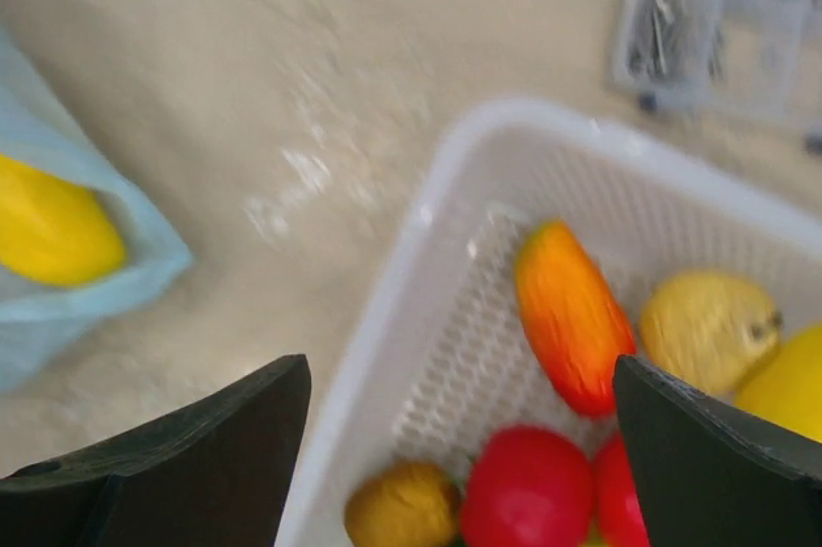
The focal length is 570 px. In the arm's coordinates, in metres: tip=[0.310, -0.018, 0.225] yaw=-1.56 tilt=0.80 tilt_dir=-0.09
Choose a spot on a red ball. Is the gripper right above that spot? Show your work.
Red ball: pixel (528, 495)
Going straight down, the gripper lands at: (431, 310)
Gap right in the picture ≈ 0.047 m
Gap up in the picture ≈ -0.091 m
Picture right, in the arm's axes = (cos(yaw), sin(yaw)) = (cos(-1.56), sin(-1.56)) = (0.011, -1.000)
Picture up, in the arm's axes = (-sin(yaw), cos(yaw)) = (1.000, 0.011)
Move = gap right × picture right + gap up × picture up = 0.047 × (0.011, -1.000) + (-0.091) × (1.000, 0.011) = (-0.090, -0.048) m
New position = tip + move = (0.310, -0.018) + (-0.090, -0.048) = (0.220, -0.066) m
Distance to move = √((-0.090)² + (-0.048)²) = 0.102 m
Lined up (within 0.02 m)? 0.102 ≥ 0.02, so no
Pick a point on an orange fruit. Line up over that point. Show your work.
Orange fruit: pixel (575, 315)
Going straight down, the gripper lands at: (431, 310)
Gap right in the picture ≈ 0.077 m
Gap up in the picture ≈ -0.001 m
Picture right, in the arm's axes = (cos(yaw), sin(yaw)) = (cos(-1.56), sin(-1.56)) = (0.011, -1.000)
Picture up, in the arm's axes = (-sin(yaw), cos(yaw)) = (1.000, 0.011)
Move = gap right × picture right + gap up × picture up = 0.077 × (0.011, -1.000) + (-0.001) × (1.000, 0.011) = (0.000, -0.077) m
New position = tip + move = (0.310, -0.018) + (0.000, -0.077) = (0.310, -0.095) m
Distance to move = √(0.000² + (-0.077)²) = 0.077 m
Lined up already (within 0.02 m)? 0.077 ≥ 0.02, so no
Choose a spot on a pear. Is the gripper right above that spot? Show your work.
Pear: pixel (705, 331)
Going straight down, the gripper lands at: (431, 310)
Gap right in the picture ≈ 0.139 m
Gap up in the picture ≈ -0.008 m
Picture right, in the arm's axes = (cos(yaw), sin(yaw)) = (cos(-1.56), sin(-1.56)) = (0.011, -1.000)
Picture up, in the arm's axes = (-sin(yaw), cos(yaw)) = (1.000, 0.011)
Move = gap right × picture right + gap up × picture up = 0.139 × (0.011, -1.000) + (-0.008) × (1.000, 0.011) = (-0.006, -0.139) m
New position = tip + move = (0.310, -0.018) + (-0.006, -0.139) = (0.304, -0.157) m
Distance to move = √((-0.006)² + (-0.139)²) = 0.139 m
Lined up (within 0.02 m)? 0.139 ≥ 0.02, so no
